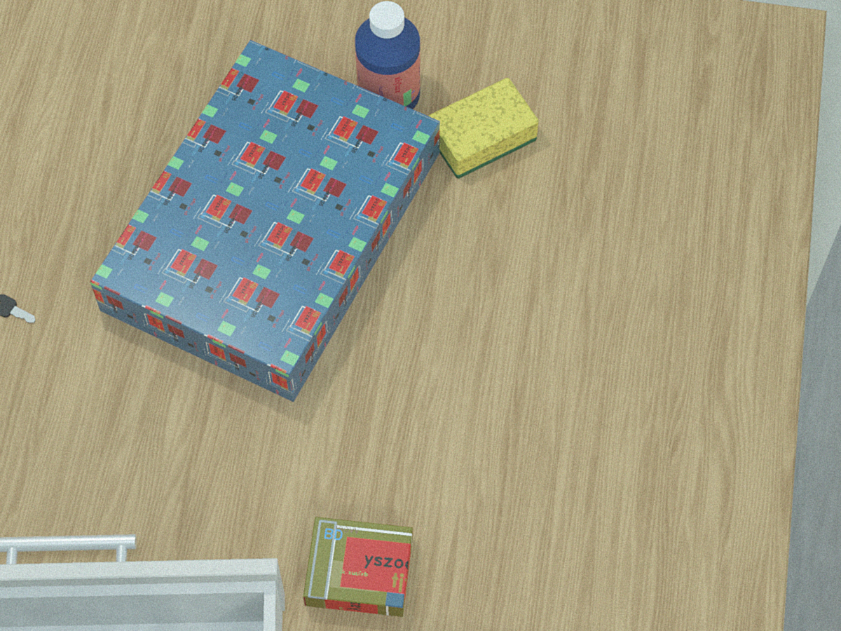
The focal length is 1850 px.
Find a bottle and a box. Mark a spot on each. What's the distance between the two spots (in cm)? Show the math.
Bottle: at (389, 55), depth ≈ 163.4 cm
Box: at (358, 566), depth ≈ 149.5 cm
Gap across the image ≈ 43.3 cm
Depth gap = 163.4 - 149.5 = 13.9 cm
Straight-line distance = sqrt(gap across the image^2 + depth gap^2) = sqrt(43.3^2 + 13.9^2) = 45.5 cm
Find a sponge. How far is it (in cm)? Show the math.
Location: (485, 127)
Edges: (439, 148), (529, 105)
Size in the image = sqrt((529 - 439)^2 + (148 - 105)^2) = 100 px
Actual size ≈ 9.0 cm
Depth = focal length * actual size / size in the image = 1850 * 9.0 / 100 = 166.5 cm
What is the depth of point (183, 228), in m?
1.599
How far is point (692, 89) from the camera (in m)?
1.730
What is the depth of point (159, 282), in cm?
157.5
